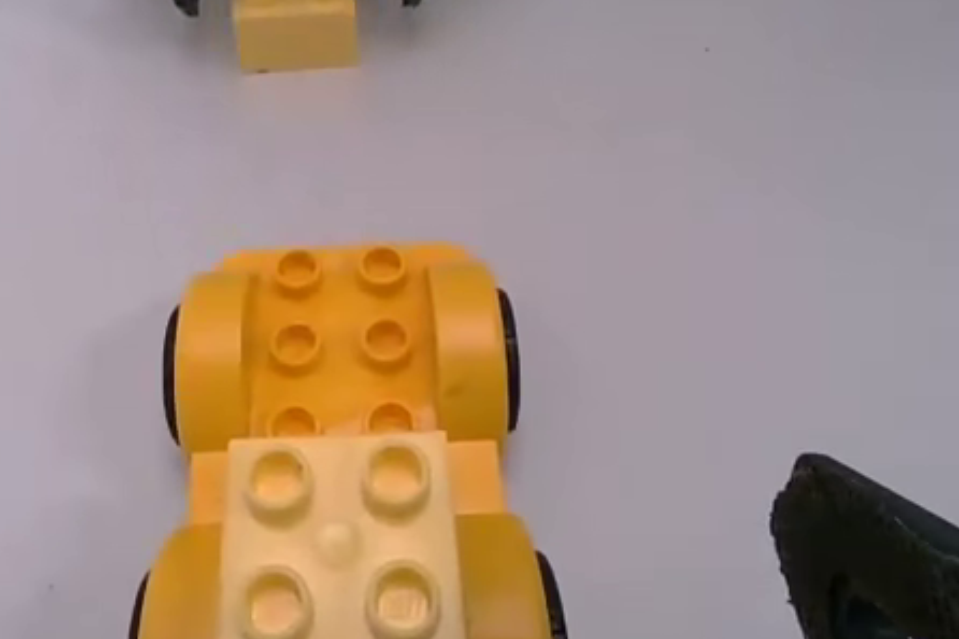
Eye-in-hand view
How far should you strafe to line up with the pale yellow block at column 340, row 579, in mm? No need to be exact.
left 3 mm
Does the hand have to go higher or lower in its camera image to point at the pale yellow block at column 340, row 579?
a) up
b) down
b) down
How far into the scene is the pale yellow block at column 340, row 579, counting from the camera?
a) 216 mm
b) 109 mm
b) 109 mm
